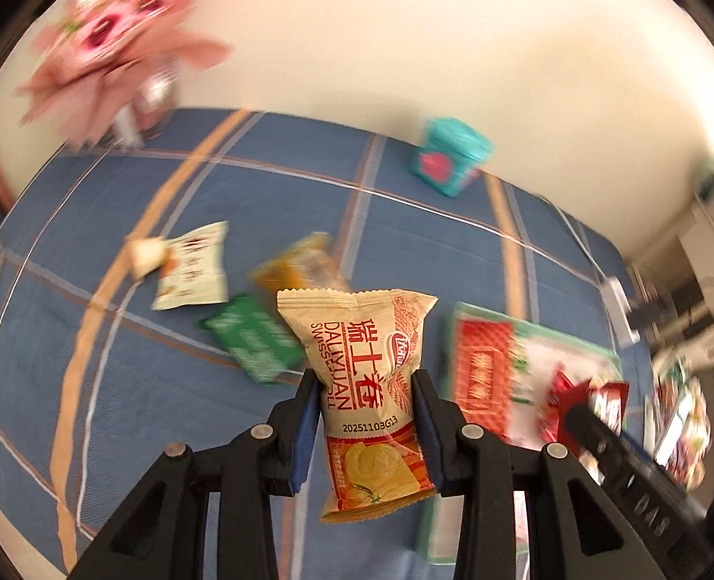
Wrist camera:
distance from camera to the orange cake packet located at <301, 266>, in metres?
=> 0.226 m
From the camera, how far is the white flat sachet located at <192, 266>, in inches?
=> 9.0 in
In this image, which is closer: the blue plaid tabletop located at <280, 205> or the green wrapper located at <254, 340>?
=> the green wrapper
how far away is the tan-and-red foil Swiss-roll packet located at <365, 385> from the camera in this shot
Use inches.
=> 3.7 in
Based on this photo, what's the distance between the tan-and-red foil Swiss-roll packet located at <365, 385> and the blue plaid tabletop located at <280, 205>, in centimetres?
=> 25.6 cm
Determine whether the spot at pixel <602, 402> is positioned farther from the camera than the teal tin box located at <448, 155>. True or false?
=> false
